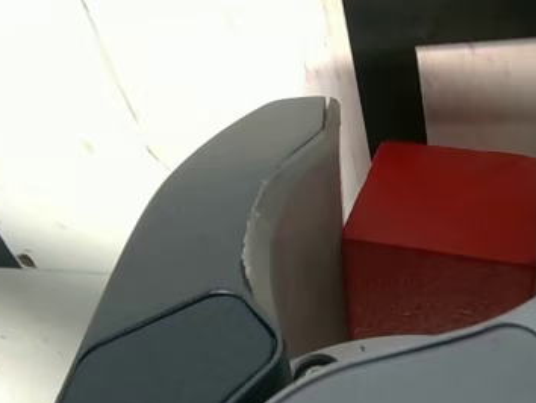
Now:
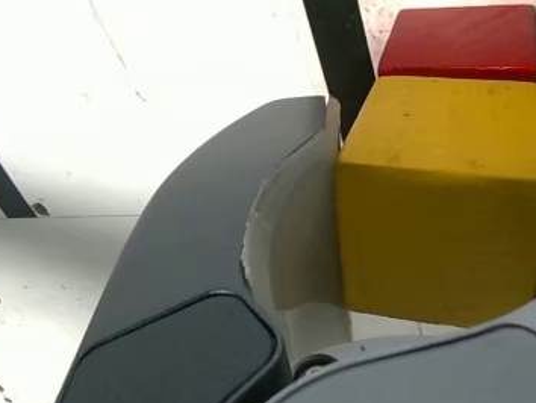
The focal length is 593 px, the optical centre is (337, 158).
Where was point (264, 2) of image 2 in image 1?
[308, 64]
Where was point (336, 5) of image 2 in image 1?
[393, 75]
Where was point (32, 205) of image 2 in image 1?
[17, 255]
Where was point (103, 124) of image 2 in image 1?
[106, 179]
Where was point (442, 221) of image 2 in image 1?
out of view
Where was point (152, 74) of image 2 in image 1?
[168, 132]
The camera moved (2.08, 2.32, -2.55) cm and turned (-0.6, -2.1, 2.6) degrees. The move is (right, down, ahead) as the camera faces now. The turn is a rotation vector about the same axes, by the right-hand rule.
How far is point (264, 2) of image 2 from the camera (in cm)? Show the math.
In image 1: (308, 64)
Lens distortion: small
With the camera's turn undone = (308, 64) rotated by (0.6, 2.1, -2.6) degrees = (325, 59)
Shift in x = 325 - 264 = 61 px
Pixels from centre = 325 - 337 = -12 px
Depth = (focal length * move right - pixels from centre * move ahead) / shift = (593 * 2.08 - (-12) * (-2.55)) / 61 = (1233.44 - 30.6) / 61 = 1202.84 / 61 = 19.7 cm
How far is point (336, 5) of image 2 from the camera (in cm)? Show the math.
In image 1: (393, 75)
Lens distortion: small
With the camera's turn undone = (393, 75) rotated by (0.6, 2.1, -2.6) degrees = (411, 65)
Shift in x = 411 - 336 = 75 px
Pixels from centre = 411 - 337 = 74 px
Depth = (focal length * move right - pixels from centre * move ahead) / shift = (593 * 2.08 - 74 * (-2.55)) / 75 = (1233.44 - (-188.7)) / 75 = 1422.14 / 75 = 19.0 cm
